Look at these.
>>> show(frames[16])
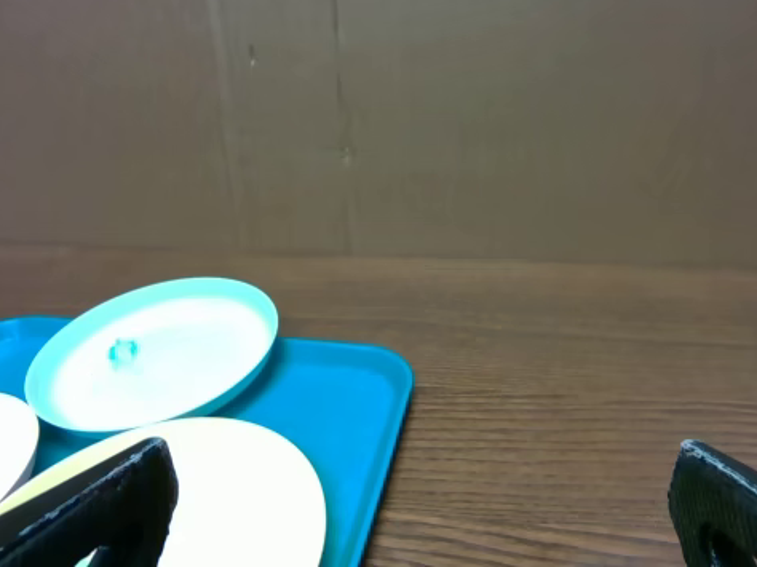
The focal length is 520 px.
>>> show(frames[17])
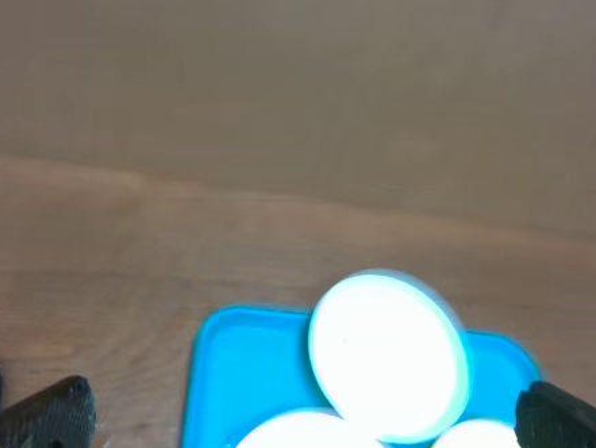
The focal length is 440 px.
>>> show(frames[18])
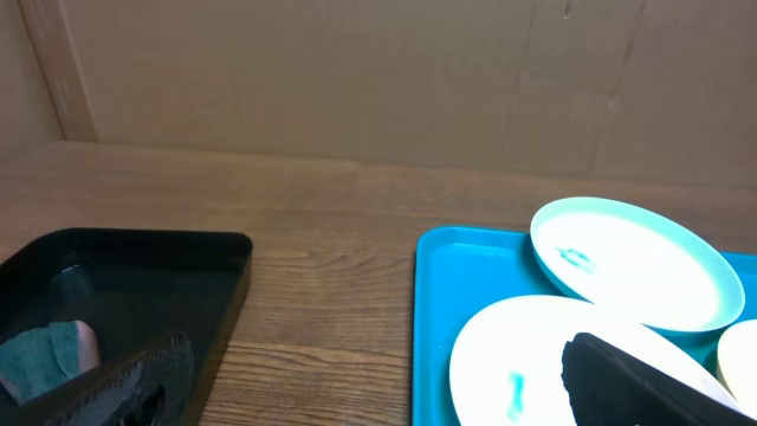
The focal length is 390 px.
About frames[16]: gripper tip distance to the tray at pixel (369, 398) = 0.302 m
